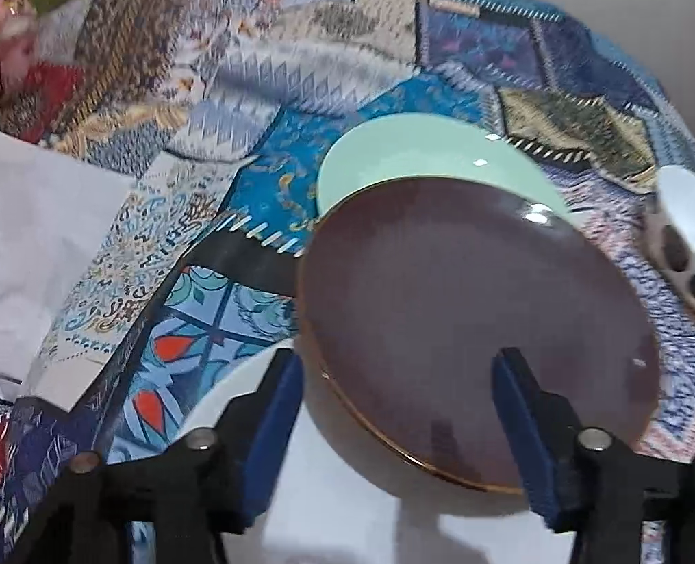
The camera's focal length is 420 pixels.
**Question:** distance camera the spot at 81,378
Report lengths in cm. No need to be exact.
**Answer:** approx. 18 cm

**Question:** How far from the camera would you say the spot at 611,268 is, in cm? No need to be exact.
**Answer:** approx. 22 cm

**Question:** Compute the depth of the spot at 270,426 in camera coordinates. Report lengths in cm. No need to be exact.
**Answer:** approx. 9 cm

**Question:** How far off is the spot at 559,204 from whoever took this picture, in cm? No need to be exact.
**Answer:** approx. 28 cm

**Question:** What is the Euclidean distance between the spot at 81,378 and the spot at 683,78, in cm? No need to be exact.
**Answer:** approx. 215 cm

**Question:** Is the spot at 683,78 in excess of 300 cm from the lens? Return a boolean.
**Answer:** false

